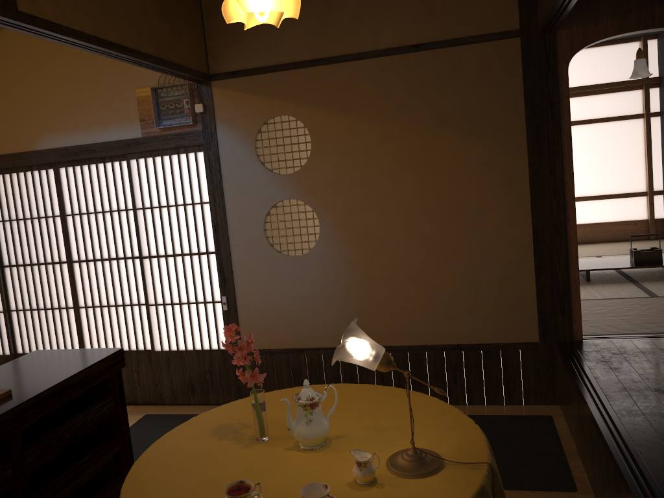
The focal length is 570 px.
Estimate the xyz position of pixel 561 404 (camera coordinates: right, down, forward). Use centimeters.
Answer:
(151, 113, 377)

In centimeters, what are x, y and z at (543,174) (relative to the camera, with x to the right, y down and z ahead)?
(137, -37, 372)

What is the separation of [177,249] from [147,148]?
2121 mm

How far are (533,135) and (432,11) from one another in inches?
41.1

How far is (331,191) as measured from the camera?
406 centimetres

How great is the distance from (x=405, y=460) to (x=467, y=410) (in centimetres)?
217

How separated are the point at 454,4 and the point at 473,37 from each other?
0.82ft

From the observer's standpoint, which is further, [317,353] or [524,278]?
[317,353]

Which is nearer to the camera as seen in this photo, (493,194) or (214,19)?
(493,194)

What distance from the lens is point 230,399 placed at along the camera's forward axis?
4453 mm

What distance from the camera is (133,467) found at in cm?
212

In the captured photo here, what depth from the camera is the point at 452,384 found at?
4.02m

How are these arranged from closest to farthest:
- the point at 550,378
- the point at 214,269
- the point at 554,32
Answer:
the point at 554,32 < the point at 550,378 < the point at 214,269

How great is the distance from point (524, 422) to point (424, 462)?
6.69ft

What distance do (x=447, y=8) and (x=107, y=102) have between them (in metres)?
2.58

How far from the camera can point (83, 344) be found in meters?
4.73

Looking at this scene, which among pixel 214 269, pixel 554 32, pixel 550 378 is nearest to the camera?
pixel 554 32

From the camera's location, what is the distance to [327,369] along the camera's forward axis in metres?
4.22

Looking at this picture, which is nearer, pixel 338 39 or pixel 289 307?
pixel 338 39

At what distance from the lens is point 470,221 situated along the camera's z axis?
12.7 ft

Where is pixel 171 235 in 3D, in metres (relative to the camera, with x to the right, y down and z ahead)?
(-1.23, 0.02, 4.39)

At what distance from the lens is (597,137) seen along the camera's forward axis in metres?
11.4

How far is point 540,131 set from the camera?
12.1ft
